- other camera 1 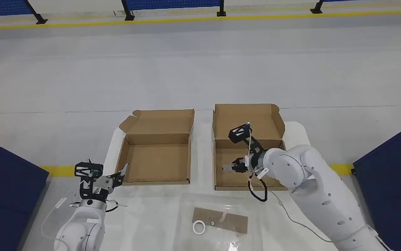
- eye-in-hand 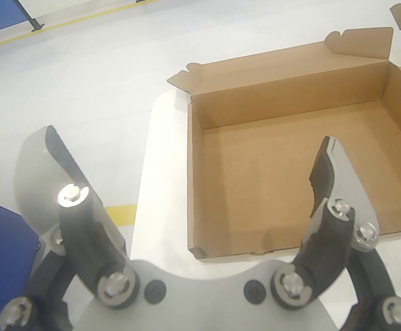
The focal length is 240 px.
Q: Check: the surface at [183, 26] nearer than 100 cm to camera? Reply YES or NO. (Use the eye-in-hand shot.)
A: NO.
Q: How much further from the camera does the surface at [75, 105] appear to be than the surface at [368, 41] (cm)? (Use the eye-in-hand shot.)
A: 150.9 cm.
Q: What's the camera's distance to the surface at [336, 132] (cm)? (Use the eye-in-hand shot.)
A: 34.8 cm.
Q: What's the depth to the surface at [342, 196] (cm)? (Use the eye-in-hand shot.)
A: 9.1 cm.
